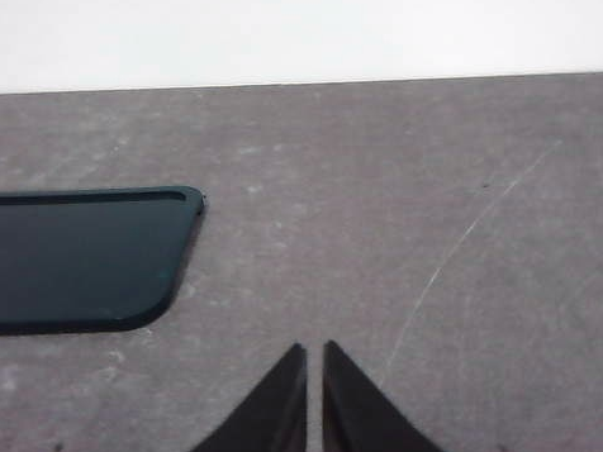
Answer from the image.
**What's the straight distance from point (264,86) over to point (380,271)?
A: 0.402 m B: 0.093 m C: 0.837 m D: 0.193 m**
A: 0.402 m

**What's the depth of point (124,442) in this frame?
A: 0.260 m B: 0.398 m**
A: 0.260 m

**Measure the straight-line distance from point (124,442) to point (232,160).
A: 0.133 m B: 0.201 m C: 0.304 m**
C: 0.304 m

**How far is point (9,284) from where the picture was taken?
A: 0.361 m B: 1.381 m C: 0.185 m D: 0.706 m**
A: 0.361 m

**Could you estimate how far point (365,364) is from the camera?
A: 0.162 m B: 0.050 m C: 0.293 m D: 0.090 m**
C: 0.293 m

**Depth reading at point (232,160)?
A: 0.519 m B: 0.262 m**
A: 0.519 m

